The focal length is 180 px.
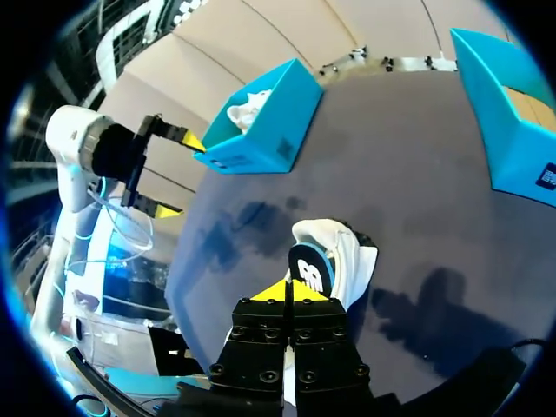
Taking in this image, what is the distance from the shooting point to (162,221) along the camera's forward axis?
5.007 ft

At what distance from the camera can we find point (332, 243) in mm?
181

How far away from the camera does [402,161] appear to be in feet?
0.831

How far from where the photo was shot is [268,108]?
13.12 inches

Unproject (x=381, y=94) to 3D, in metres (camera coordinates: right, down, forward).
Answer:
(0.214, -0.280, 0.322)

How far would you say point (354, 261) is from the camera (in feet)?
0.635

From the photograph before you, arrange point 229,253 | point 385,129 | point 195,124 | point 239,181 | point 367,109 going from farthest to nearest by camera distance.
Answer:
point 195,124
point 239,181
point 229,253
point 367,109
point 385,129

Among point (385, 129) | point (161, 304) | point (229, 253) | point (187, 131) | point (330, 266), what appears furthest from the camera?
point (161, 304)

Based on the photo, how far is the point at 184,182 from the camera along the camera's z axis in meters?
1.593

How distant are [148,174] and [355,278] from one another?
6.117ft

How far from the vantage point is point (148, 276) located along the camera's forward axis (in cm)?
150.8

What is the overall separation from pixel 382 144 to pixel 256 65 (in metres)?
2.230

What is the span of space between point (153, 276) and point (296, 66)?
226.0 centimetres

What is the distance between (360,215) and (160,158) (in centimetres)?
177.4

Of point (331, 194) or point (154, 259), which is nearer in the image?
point (331, 194)

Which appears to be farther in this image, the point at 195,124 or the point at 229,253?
the point at 195,124

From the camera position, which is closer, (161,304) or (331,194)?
(331,194)

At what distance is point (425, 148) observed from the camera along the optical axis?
0.231 m

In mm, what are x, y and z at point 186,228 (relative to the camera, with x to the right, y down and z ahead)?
(-471, 65, 735)

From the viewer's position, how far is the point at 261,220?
0.417 metres

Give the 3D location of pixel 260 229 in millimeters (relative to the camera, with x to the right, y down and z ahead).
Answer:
(-67, 36, 407)

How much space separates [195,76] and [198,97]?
0.279 meters

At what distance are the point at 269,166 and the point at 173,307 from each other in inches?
28.26
